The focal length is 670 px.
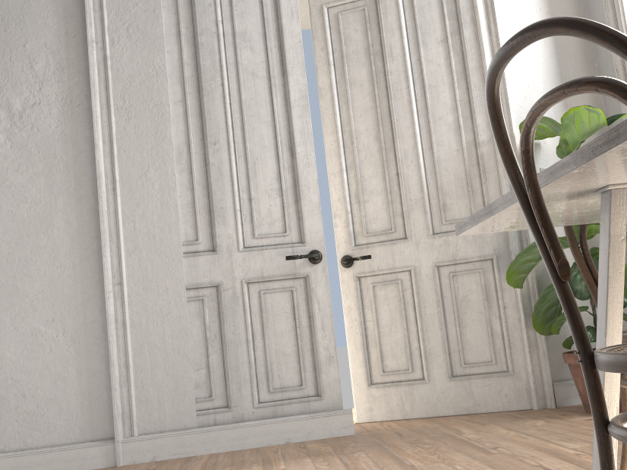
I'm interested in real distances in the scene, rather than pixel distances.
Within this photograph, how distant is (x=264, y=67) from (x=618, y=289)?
298 cm

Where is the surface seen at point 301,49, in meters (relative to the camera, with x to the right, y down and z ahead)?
(-0.07, -1.08, 3.98)

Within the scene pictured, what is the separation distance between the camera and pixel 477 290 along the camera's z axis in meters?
3.93

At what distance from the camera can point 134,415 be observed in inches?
139

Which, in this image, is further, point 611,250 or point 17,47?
point 17,47

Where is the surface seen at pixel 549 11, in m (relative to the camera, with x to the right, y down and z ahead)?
(1.45, -1.38, 4.14)

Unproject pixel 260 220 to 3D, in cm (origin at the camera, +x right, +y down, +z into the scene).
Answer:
(-30, -8, 381)

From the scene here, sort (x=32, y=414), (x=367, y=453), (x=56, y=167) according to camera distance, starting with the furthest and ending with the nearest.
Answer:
(x=56, y=167) > (x=32, y=414) > (x=367, y=453)

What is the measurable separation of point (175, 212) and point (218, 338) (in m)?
0.73

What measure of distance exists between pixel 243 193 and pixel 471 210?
1.35 meters

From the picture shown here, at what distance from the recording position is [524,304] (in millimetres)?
3813

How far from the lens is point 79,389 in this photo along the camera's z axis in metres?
3.54

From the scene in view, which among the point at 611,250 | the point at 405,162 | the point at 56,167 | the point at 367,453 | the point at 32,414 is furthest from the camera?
the point at 405,162

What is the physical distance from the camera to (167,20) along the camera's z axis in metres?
3.96

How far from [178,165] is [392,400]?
1.86 meters

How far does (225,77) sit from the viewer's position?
392 centimetres

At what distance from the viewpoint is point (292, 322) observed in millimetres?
3733

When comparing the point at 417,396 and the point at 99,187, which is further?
the point at 417,396

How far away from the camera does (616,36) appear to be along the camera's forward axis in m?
0.82

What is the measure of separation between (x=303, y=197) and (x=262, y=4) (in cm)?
118

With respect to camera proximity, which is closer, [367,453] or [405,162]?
[367,453]

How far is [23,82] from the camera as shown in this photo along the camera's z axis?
12.4 feet

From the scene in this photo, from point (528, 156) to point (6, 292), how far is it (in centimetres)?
321
